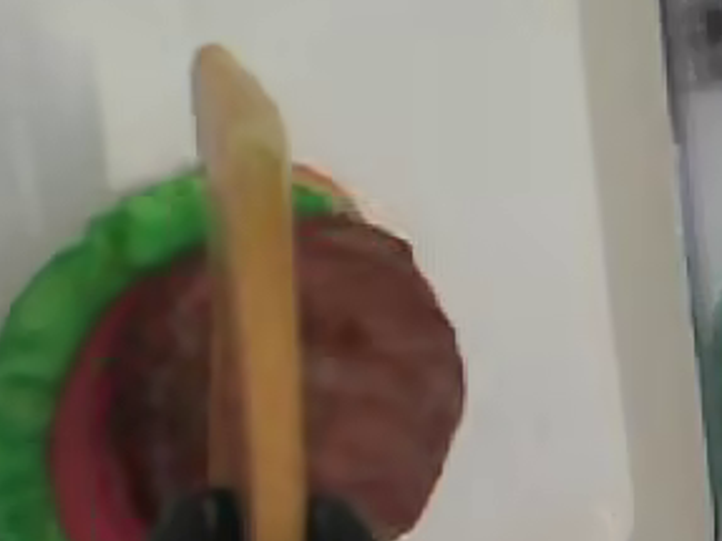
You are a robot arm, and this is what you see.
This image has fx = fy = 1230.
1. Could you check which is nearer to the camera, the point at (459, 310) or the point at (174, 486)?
the point at (174, 486)
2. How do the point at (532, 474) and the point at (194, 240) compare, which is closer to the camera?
the point at (194, 240)
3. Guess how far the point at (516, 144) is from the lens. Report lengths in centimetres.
36.6 centimetres
